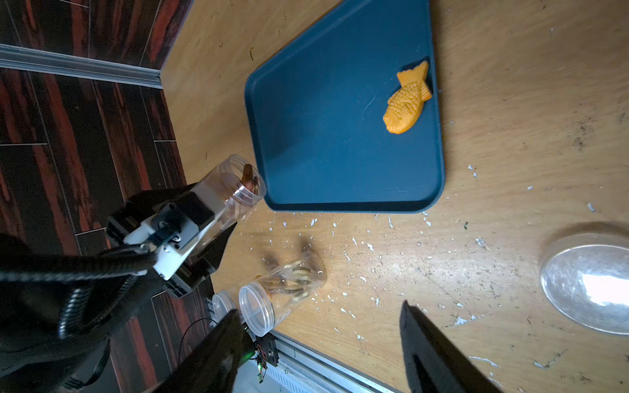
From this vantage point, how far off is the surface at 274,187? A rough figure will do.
399 mm
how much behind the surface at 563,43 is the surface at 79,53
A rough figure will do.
430 mm
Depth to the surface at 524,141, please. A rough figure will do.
176 mm
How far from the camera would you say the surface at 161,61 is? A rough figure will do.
686 mm
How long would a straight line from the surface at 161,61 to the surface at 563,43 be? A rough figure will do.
897 mm
